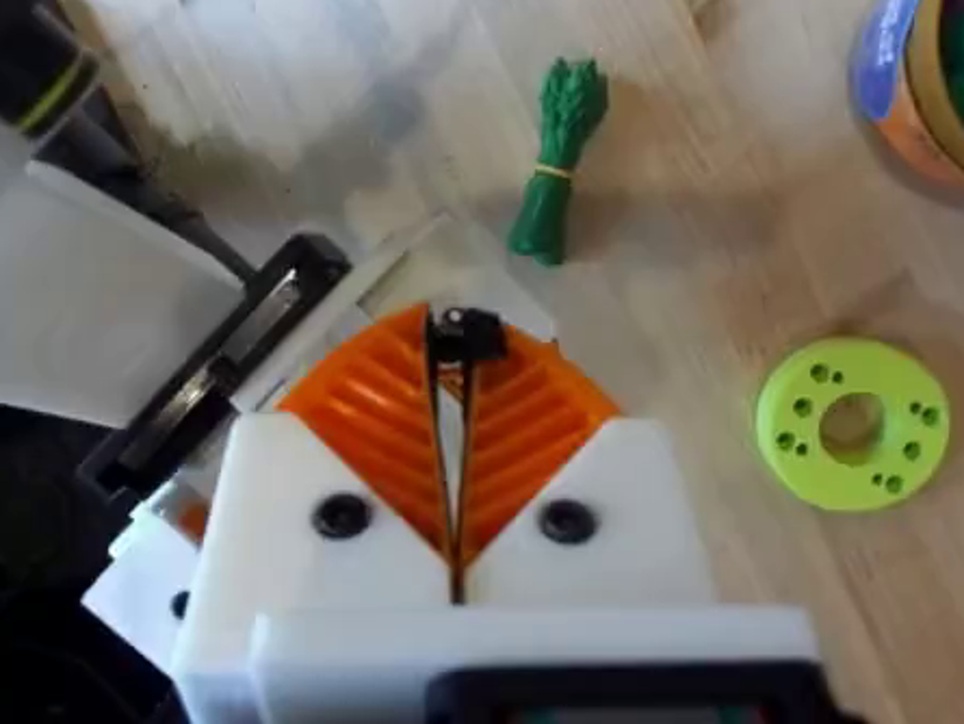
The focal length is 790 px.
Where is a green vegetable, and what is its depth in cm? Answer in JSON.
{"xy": [559, 128], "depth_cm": 40.0}
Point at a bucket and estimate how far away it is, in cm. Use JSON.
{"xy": [897, 76], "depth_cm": 34.2}
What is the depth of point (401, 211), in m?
0.437
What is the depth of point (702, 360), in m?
0.431
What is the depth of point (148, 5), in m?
0.440
